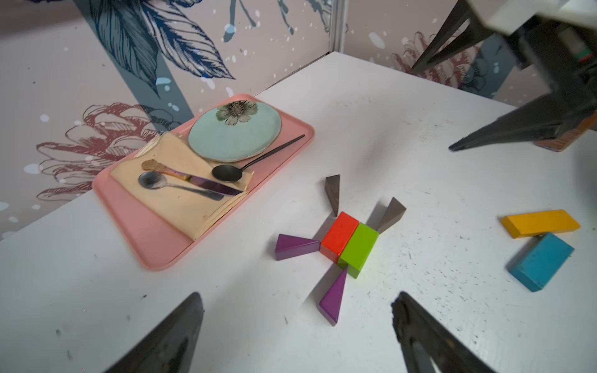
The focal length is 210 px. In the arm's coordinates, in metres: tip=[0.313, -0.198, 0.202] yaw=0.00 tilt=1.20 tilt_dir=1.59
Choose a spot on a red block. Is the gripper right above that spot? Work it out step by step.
Red block: at (345, 226)
Where the gripper would land: (306, 350)
Offset right in the picture: about 0.061 m
Offset up in the picture: about 0.131 m
Picture right, in the arm's axes = (cos(yaw), sin(yaw)) = (cos(0.00), sin(0.00)) = (1.000, 0.000)
Picture up, in the arm's axes = (-sin(yaw), cos(yaw)) = (0.000, 1.000)
Move = offset right * picture right + offset up * picture up = 0.061 * (1.000, 0.000) + 0.131 * (0.000, 1.000) = (0.061, 0.131) m
New position = tip + move = (0.313, -0.198) + (0.061, 0.131) = (0.374, -0.067) m
Length of the move = sqrt(0.061^2 + 0.131^2) = 0.145 m
Lined up (within 0.02 m)? 0.145 >= 0.02, so no
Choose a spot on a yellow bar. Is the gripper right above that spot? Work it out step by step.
Yellow bar: at (527, 224)
Where the gripper would land: (306, 350)
Offset right in the picture: about 0.329 m
Offset up in the picture: about 0.134 m
Picture right, in the arm's axes = (cos(yaw), sin(yaw)) = (cos(0.00), sin(0.00)) = (1.000, 0.000)
Picture up, in the arm's axes = (-sin(yaw), cos(yaw)) = (0.000, 1.000)
Move = offset right * picture right + offset up * picture up = 0.329 * (1.000, 0.000) + 0.134 * (0.000, 1.000) = (0.329, 0.134) m
New position = tip + move = (0.313, -0.198) + (0.329, 0.134) = (0.642, -0.064) m
Length of the move = sqrt(0.329^2 + 0.134^2) = 0.355 m
Lined up (within 0.02 m)? 0.355 >= 0.02, so no
